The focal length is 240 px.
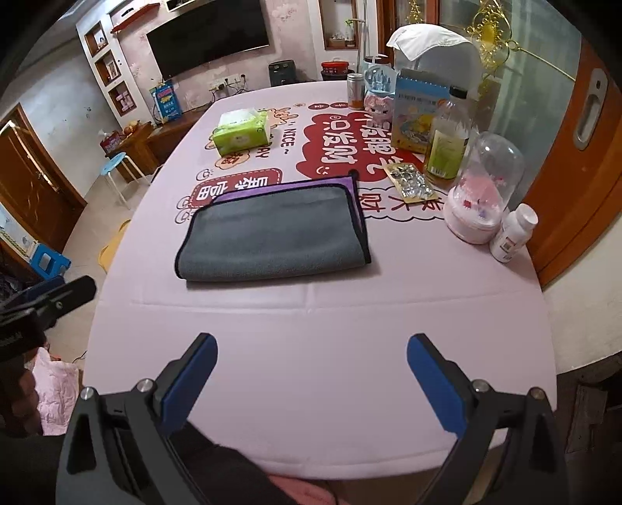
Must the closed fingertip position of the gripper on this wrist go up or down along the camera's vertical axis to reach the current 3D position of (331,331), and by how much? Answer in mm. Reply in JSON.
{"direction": "down", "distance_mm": 47}

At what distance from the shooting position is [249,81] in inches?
65.72

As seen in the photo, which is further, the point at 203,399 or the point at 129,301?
the point at 129,301

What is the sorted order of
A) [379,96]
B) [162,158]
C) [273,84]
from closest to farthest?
[379,96], [273,84], [162,158]

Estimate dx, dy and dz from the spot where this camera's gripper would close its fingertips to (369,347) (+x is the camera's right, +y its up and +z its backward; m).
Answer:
(0.071, -0.065, -0.152)

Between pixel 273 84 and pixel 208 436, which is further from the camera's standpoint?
pixel 273 84

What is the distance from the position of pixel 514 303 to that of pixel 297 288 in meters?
0.348

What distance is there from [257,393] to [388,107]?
654mm

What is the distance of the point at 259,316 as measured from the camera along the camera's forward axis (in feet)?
1.045

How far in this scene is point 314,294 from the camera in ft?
1.069

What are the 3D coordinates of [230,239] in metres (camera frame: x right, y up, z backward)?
(-0.134, 0.046, -0.376)

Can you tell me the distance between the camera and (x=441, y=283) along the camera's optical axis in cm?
31.0

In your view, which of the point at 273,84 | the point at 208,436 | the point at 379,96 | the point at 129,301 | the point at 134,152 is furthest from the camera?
the point at 134,152

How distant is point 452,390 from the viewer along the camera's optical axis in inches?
2.59

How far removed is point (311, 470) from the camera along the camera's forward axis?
8.26 inches

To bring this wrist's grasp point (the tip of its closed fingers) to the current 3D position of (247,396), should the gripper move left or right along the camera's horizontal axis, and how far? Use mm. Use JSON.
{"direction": "left", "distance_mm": 85}

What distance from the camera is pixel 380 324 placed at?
0.964 feet

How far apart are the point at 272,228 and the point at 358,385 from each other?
268 mm

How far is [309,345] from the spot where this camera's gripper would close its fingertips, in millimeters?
175

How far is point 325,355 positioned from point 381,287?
0.119 m

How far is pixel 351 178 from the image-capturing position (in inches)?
16.43

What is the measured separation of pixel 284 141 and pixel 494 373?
0.636 m

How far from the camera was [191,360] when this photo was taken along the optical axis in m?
0.084

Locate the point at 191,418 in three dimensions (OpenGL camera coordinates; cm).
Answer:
(-16.9, -21.2, -25.0)

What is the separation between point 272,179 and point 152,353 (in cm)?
39.7

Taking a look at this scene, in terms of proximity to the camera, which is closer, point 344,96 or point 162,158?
point 344,96

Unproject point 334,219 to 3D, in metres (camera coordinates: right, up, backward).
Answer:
(0.035, 0.075, -0.369)
